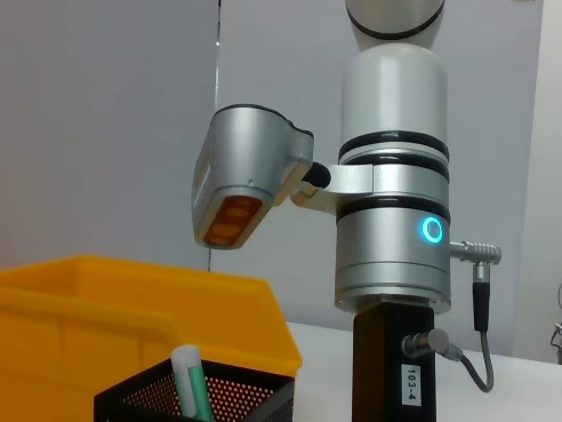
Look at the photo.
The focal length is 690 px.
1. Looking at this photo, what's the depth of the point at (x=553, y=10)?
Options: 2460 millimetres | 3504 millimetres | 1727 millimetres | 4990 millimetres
2460 millimetres
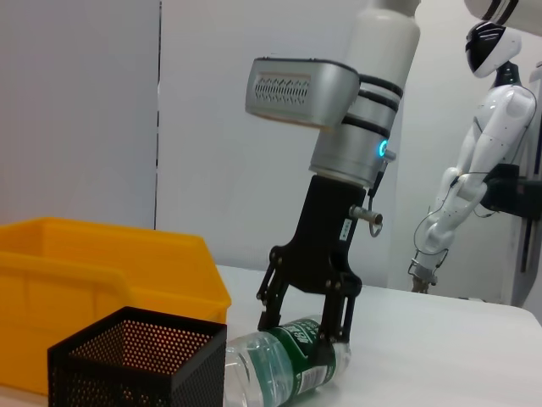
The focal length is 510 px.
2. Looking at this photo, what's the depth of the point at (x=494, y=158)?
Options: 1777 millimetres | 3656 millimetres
1777 millimetres
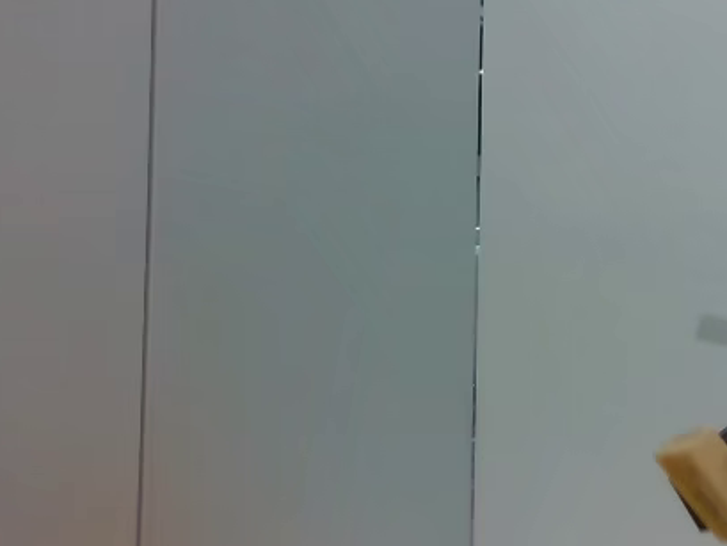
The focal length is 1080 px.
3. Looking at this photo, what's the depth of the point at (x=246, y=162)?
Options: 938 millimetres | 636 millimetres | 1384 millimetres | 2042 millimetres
636 millimetres
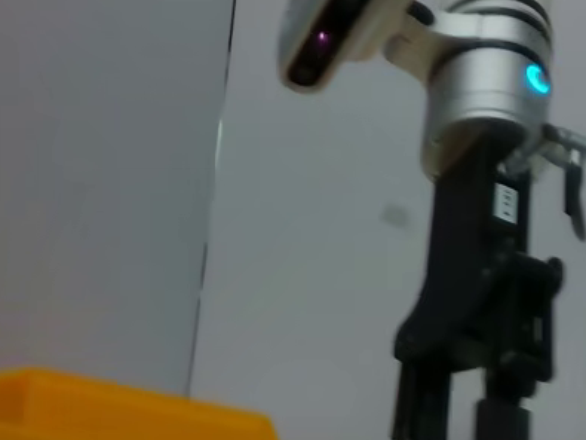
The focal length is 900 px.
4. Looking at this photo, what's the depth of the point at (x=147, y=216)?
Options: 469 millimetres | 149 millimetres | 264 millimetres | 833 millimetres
833 millimetres
